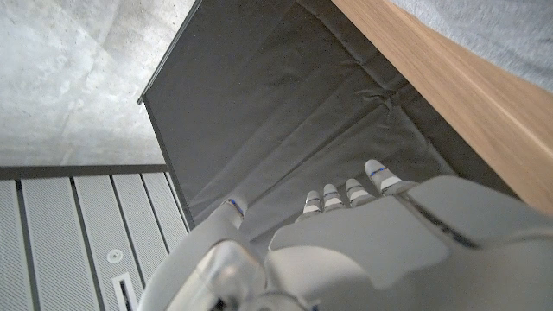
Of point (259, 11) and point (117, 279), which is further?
point (117, 279)

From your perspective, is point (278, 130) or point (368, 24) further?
point (278, 130)

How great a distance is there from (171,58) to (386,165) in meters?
0.992

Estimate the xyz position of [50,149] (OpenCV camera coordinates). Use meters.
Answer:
(-1.328, -0.085, 1.121)

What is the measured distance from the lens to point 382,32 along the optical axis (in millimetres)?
399

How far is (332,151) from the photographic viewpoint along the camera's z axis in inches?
20.19

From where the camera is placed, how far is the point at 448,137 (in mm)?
413

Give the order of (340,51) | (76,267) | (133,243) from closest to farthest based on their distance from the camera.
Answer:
(340,51) → (76,267) → (133,243)

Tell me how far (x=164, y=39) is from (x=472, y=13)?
1.184 metres

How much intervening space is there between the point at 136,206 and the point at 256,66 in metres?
1.405

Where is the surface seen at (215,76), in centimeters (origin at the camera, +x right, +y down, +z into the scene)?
(-24.2, -31.8, 74.9)

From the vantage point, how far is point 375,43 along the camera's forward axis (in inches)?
18.33

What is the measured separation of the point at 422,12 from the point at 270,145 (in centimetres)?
43.7

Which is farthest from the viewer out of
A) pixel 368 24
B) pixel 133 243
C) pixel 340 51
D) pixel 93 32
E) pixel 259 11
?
pixel 133 243

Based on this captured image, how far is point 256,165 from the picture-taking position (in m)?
0.624

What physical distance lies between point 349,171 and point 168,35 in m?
1.067

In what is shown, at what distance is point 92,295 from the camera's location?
3.668ft

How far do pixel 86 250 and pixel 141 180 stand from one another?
534mm

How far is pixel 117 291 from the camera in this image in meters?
1.189

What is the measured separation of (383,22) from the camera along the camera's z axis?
36.9 cm

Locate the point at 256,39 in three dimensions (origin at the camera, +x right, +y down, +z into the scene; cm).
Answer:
(-7.3, -40.1, 66.5)

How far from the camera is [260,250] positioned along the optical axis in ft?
1.959

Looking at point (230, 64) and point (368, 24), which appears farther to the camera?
point (230, 64)
